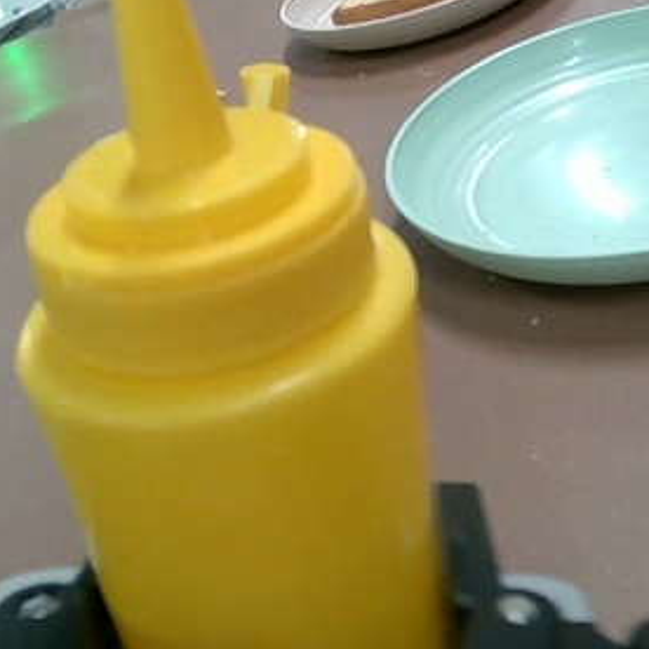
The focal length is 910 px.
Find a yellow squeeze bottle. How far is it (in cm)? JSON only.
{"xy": [217, 360], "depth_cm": 9.3}
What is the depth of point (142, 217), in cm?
9.2
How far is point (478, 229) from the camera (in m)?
0.35
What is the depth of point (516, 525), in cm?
23.5
